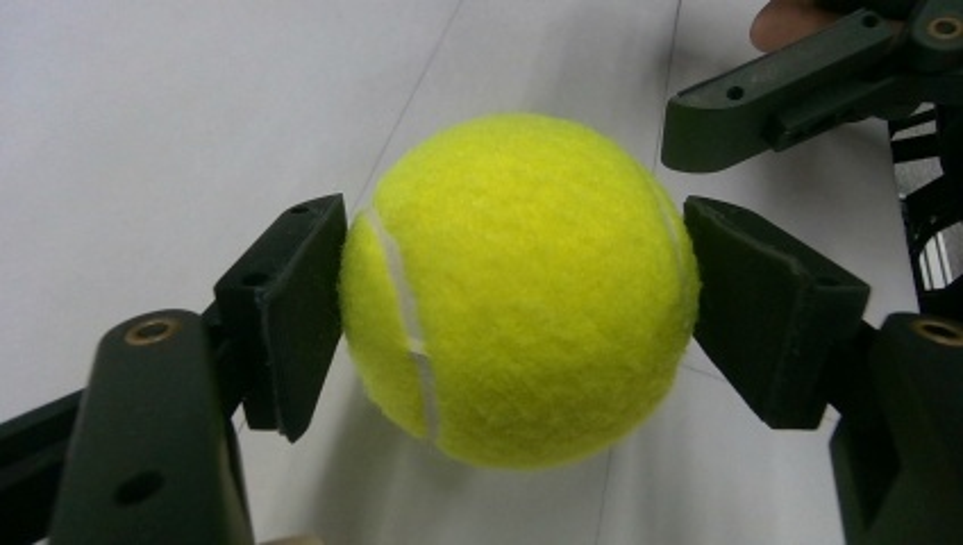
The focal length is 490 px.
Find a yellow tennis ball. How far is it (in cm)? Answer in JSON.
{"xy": [516, 287], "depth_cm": 6.1}
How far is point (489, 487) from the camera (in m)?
0.124
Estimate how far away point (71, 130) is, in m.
0.143
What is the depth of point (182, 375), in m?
0.063
